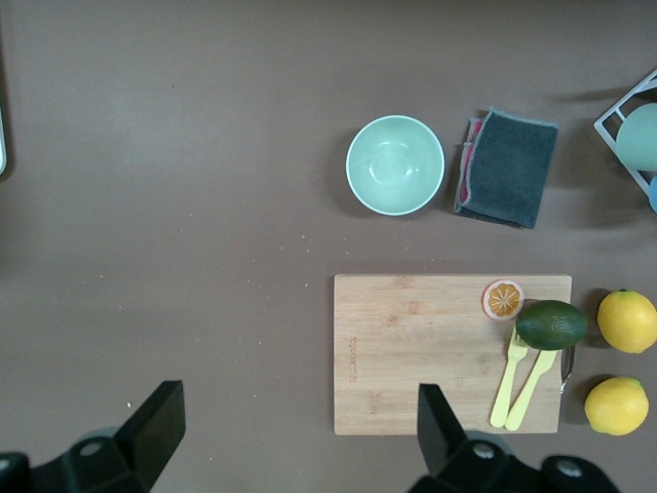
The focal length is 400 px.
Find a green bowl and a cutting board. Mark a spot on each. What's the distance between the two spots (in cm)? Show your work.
Green bowl: at (395, 159), depth ≈ 52.2 cm
Cutting board: at (407, 331), depth ≈ 55.8 cm
Offset across the image ≈ 23.4 cm
Depth offset = 55.8 - 52.2 = 3.6 cm
Total distance = √(offset across the image² + depth offset²) = √(23.4² + 3.6²) = 23.7 cm
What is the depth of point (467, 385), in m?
0.571
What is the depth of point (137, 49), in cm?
51.7
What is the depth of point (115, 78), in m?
0.522
